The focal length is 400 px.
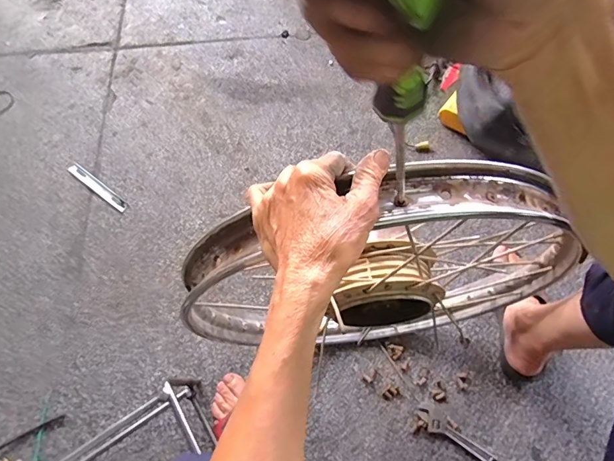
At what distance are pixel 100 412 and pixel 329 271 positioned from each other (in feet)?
2.00

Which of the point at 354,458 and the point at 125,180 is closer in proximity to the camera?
the point at 354,458

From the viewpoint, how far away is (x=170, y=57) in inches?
39.64

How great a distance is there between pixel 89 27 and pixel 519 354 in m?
1.24

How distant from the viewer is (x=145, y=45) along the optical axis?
40.35 inches

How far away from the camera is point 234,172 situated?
0.87 m

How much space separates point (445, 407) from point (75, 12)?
1293mm

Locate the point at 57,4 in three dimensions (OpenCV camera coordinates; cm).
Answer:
(-68.1, -61.8, 108.9)

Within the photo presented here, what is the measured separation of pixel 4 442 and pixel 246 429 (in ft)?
2.17

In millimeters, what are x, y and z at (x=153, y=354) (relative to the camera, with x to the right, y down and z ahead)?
(-267, 215, 717)

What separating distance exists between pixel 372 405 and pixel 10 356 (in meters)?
0.63

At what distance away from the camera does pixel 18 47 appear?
1.02 metres

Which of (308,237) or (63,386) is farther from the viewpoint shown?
(63,386)

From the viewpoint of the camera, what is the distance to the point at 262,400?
22.6cm

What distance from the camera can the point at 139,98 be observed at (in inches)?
37.52

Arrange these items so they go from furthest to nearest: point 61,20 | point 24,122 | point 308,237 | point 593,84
point 61,20 → point 24,122 → point 308,237 → point 593,84

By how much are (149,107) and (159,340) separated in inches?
21.28

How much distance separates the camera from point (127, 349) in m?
0.72

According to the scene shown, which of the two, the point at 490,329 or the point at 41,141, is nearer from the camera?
the point at 490,329

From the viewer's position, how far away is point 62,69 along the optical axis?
3.253 ft

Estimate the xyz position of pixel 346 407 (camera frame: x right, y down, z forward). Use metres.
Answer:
(0.068, 0.295, 0.689)

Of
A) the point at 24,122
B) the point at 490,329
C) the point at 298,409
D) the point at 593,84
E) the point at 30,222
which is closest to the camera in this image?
the point at 593,84

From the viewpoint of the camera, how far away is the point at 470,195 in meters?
0.33
